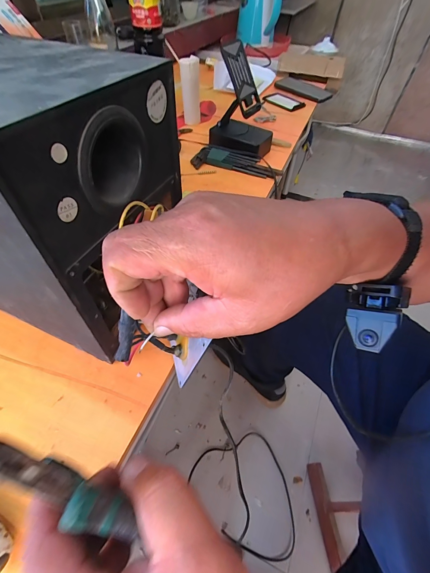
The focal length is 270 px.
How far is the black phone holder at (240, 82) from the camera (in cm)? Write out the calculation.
Endpoints: (228, 42), (227, 122)
Actual span ≈ 15.5 cm
Span in the image = √((228 − 227)² + (122 − 42)²) = 80 px
Distance from the camera = focal length × actual span / span in the image = 270 × 15.5 / 80 = 52.3 cm
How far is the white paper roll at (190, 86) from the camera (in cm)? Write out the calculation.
Endpoints: (189, 57), (190, 126)
Actual span ≈ 16.1 cm
Span in the image = √((190 − 189)² + (126 − 57)²) = 69 px
Distance from the camera = focal length × actual span / span in the image = 270 × 16.1 / 69 = 63.0 cm
